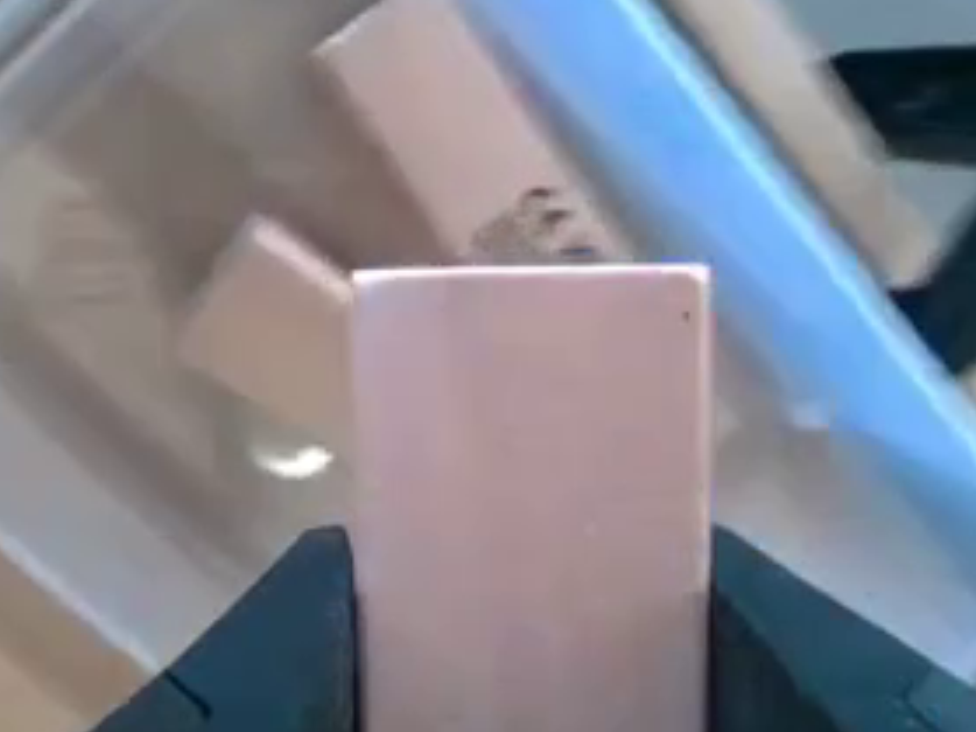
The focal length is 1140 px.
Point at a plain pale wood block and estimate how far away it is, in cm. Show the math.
Location: (526, 366)
Opposite edges: (362, 632), (704, 632)
Span in the image = 704 - 362 = 342 px
Actual span: about 2.7 cm
Distance from the camera = focal length * actual span / span in the image = 1140 * 2.7 / 342 = 9.0 cm
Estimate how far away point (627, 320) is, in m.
0.091
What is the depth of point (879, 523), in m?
0.301
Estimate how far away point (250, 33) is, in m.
0.238
